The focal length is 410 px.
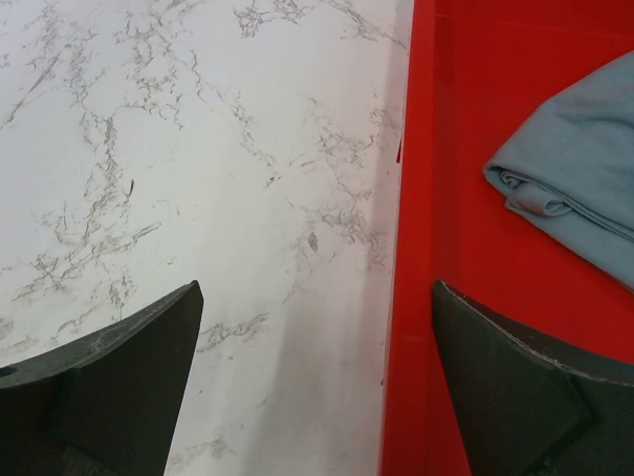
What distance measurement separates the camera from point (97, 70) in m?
0.335

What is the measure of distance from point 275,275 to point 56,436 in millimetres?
169

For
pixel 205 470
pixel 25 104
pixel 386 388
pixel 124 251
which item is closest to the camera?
pixel 386 388

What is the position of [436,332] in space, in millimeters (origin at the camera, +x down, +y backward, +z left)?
(33, -142, -42)

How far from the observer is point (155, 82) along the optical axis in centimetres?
32.8

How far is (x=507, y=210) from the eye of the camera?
25.8cm

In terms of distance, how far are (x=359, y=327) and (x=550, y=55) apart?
0.995 feet

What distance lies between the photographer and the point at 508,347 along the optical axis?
0.290ft

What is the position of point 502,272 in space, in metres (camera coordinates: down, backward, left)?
(0.020, -0.234, -0.107)

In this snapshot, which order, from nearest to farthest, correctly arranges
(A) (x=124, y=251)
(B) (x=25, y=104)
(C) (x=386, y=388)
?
(C) (x=386, y=388) < (A) (x=124, y=251) < (B) (x=25, y=104)

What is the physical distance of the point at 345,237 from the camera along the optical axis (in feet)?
0.823

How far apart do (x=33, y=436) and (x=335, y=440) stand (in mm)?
151

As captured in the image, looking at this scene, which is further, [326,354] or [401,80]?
[401,80]

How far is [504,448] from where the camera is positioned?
0.300 ft

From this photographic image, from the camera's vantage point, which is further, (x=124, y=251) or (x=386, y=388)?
(x=124, y=251)

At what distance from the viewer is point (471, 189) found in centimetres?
26.7

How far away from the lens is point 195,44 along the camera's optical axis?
35.6cm

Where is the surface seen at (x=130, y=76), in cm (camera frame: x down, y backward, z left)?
(-13.2, -33.2, 15.2)

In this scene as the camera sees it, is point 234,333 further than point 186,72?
No

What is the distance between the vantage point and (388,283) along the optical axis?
0.234 m

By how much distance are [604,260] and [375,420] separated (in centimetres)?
15.8

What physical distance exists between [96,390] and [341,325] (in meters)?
0.152

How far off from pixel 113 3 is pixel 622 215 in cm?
45.6
